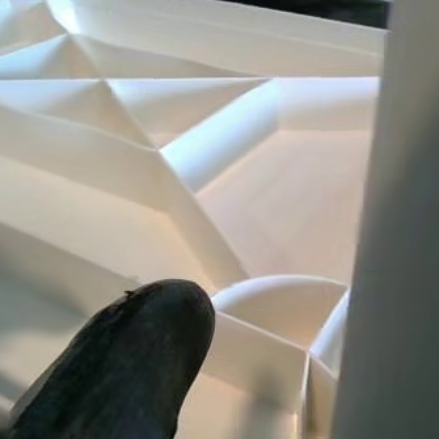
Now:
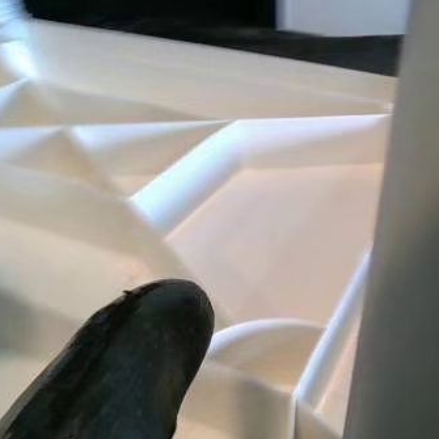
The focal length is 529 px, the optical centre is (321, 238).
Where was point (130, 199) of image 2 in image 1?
[160, 153]
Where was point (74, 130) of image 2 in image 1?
[110, 83]
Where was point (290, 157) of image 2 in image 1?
[326, 118]
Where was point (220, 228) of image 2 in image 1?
[250, 185]
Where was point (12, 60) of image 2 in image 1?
[57, 16]
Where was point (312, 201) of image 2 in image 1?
[346, 162]
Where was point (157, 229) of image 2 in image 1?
[188, 186]
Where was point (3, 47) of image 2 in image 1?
[49, 3]
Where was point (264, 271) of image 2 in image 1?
[291, 229]
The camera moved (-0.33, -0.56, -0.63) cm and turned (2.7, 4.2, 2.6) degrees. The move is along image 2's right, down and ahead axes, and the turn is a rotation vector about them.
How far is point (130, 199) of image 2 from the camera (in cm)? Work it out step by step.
In image 1: (160, 153)
Lens distortion: small
Without the rotation = (160, 153) rotated by (-2.7, -4.2, -2.6) degrees = (115, 185)
Disparity in x = 115 - 130 = -15 px
Pixels from centre = 115 - 321 = -206 px
Depth = (focal length × move right - pixels from centre × move ahead) / disparity = (529 × (-0.33) - (-206) × (-0.63)) / (-15) = (-174.57 - 129.78) / (-15) = -304.35 / (-15) = 20.3 cm
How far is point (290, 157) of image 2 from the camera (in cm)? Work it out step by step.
In image 1: (326, 118)
Lens distortion: small
Without the rotation = (326, 118) rotated by (-2.7, -4.2, -2.6) degrees = (282, 144)
Disparity in y = 144 - 157 = -13 px
Pixels from centre = 144 - 238 = -94 px
Depth = (focal length × move down - pixels from centre × move ahead) / disparity = (529 × (-0.56) - (-94) × (-0.63)) / (-13) = (-296.24 - 59.22) / (-13) = -355.46 / (-13) = 27.3 cm
